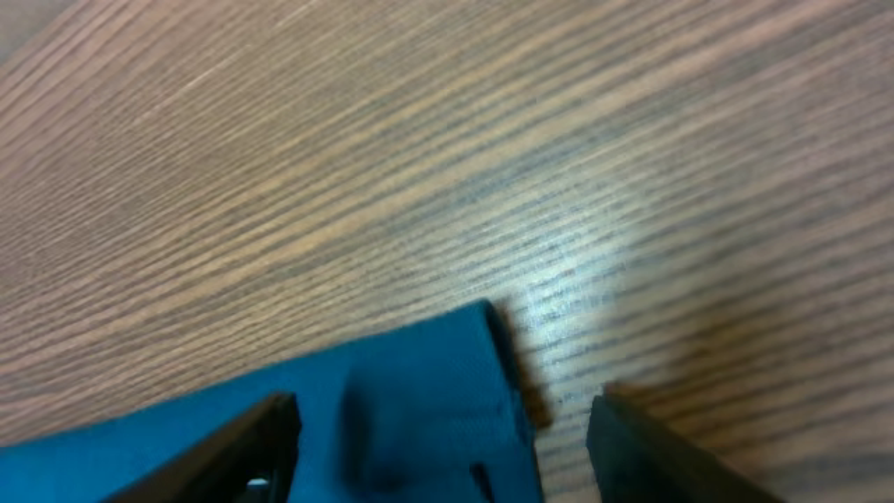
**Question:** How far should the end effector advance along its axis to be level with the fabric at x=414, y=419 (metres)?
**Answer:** 0.015 m

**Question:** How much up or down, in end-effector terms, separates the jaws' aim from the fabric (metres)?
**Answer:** down 0.016 m

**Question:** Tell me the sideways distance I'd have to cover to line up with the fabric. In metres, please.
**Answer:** left 0.007 m

